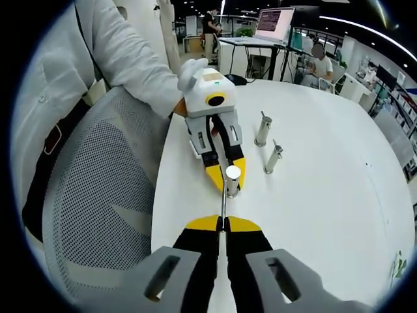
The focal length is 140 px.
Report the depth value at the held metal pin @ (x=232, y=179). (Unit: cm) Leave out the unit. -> 16.7
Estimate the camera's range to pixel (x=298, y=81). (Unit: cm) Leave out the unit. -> 167.3
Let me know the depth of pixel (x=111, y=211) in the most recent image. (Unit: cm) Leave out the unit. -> 16.5
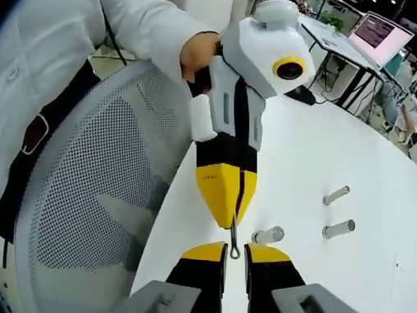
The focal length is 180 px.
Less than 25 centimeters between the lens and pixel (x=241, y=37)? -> Yes.
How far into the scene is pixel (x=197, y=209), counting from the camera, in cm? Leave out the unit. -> 25.5
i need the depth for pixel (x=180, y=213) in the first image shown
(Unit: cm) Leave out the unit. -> 20.0
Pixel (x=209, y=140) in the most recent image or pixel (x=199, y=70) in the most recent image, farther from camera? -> pixel (x=199, y=70) in the most recent image
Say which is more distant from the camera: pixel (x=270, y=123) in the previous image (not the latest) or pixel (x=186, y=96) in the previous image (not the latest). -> pixel (x=270, y=123) in the previous image (not the latest)
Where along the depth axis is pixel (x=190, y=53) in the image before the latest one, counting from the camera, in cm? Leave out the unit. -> 411.8
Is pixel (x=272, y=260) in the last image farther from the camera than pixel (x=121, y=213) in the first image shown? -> No.
